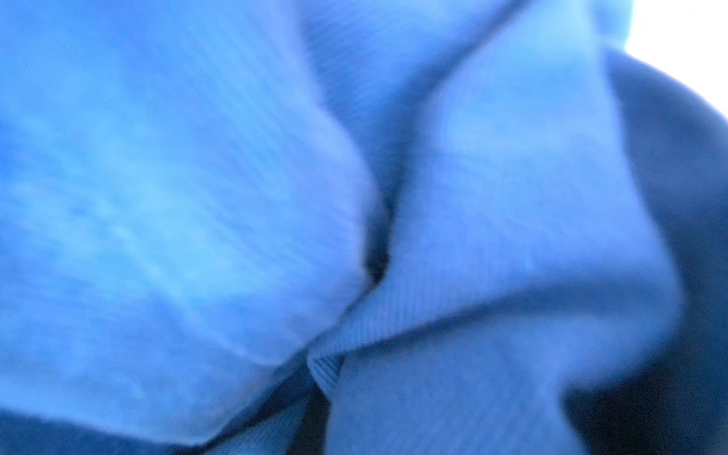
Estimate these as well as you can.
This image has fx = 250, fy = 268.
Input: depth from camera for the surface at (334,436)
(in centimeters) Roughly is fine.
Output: Roughly 6 centimeters
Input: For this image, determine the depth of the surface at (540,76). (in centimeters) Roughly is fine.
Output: Roughly 6 centimeters
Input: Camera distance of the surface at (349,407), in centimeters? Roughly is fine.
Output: Roughly 6 centimeters
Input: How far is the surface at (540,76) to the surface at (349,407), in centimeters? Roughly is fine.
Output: Roughly 8 centimeters
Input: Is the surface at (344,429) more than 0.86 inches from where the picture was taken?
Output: Yes
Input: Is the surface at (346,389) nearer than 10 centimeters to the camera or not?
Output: Yes
